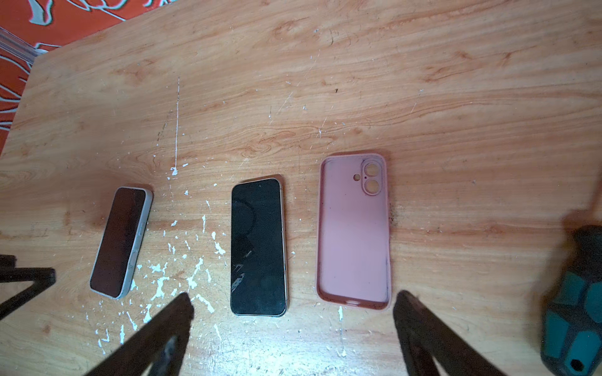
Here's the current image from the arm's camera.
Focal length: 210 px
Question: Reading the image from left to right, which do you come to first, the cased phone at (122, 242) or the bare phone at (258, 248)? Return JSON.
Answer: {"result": "the cased phone"}

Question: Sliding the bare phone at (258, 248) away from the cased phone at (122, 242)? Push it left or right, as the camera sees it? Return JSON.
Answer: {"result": "right"}

